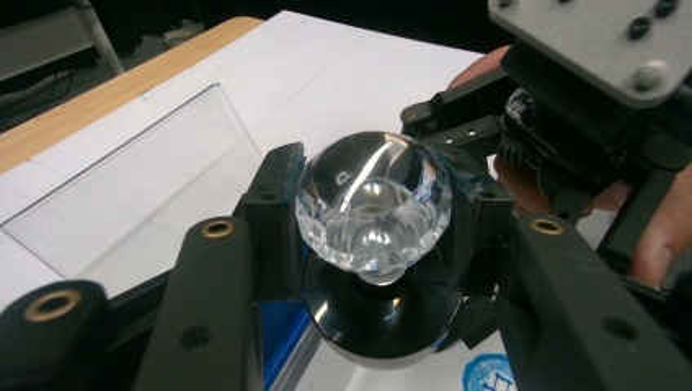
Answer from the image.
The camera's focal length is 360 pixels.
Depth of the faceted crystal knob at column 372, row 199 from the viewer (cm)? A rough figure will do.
9
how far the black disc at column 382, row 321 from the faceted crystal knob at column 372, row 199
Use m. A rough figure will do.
0.03
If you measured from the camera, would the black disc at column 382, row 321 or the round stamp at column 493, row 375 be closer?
black disc
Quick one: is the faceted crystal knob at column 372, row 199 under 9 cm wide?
yep
